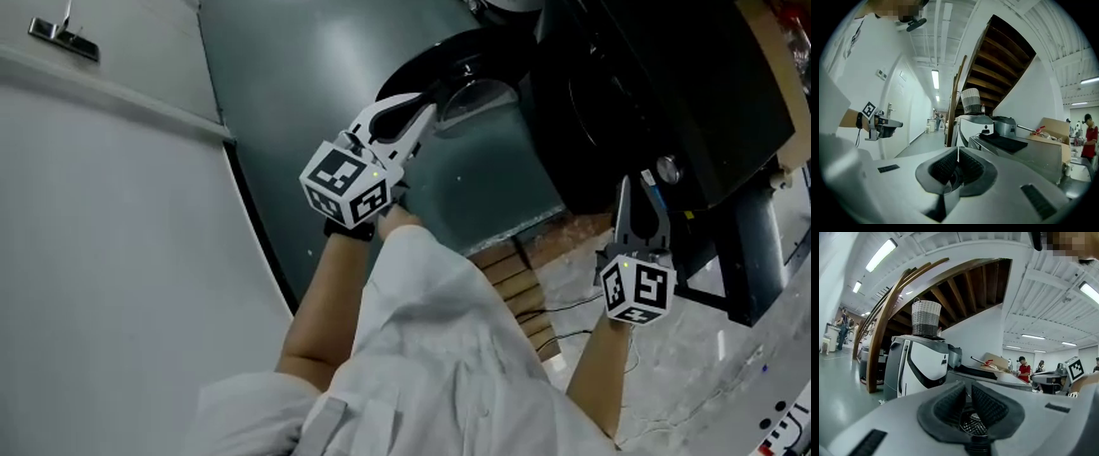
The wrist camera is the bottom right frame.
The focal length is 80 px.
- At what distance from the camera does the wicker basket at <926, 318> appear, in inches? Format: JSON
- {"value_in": 37.5}
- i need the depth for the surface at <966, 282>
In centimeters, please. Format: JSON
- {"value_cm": 114.8}
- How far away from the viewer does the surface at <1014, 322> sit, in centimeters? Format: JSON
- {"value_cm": 295.5}
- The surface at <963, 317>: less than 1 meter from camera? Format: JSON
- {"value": false}
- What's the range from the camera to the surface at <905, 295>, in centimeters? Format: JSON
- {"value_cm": 123.3}
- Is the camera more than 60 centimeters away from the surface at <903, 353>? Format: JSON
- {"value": true}
